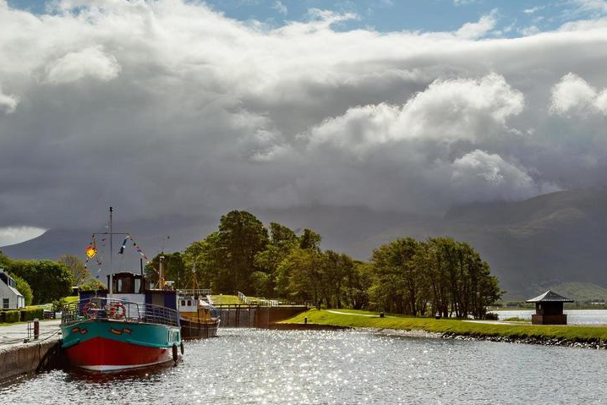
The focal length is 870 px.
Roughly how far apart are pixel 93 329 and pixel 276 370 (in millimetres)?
16259

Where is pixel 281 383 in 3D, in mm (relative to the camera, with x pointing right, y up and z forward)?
(-1706, -13430, 66007)

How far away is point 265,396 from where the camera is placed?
57567mm

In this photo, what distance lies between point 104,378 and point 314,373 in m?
17.3

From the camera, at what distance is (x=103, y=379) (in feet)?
229

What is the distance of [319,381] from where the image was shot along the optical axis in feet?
221

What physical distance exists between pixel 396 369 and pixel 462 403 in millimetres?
25082

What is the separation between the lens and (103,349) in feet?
244

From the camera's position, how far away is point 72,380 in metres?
67.6

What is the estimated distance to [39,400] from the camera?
54.2 meters

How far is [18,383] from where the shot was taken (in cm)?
6418

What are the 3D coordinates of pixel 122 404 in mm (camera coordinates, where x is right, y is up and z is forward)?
(-10985, -12184, 53396)

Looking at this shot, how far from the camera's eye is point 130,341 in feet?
251

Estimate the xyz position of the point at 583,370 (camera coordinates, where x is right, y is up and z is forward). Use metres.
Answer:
(22.97, -13.76, 73.47)

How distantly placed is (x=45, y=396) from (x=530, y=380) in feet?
113

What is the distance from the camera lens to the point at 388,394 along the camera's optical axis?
2290 inches
